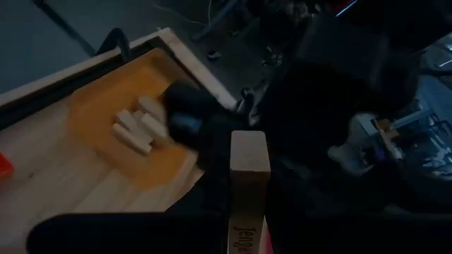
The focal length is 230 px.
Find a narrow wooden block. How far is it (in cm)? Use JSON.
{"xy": [121, 133], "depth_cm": 37.3}
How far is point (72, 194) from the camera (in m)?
0.304
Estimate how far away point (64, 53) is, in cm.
134.0
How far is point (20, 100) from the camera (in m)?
0.302
